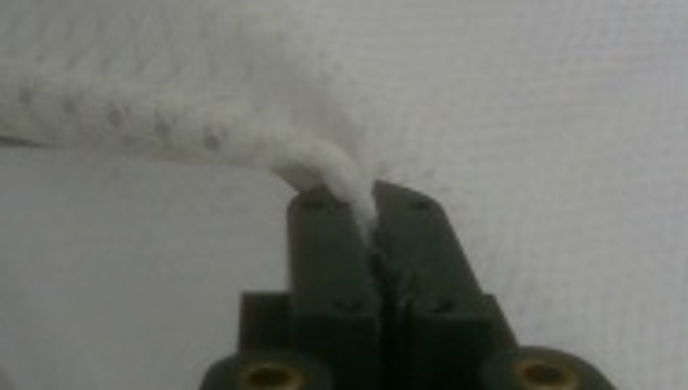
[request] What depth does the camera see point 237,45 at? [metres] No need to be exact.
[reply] 0.17 m
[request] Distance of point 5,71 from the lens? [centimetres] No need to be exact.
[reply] 16 cm
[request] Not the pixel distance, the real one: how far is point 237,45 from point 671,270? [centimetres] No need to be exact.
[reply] 16 cm
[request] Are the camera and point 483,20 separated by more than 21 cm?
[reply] yep
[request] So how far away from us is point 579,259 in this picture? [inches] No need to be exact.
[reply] 10 in
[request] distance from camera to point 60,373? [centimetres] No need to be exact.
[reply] 19 cm
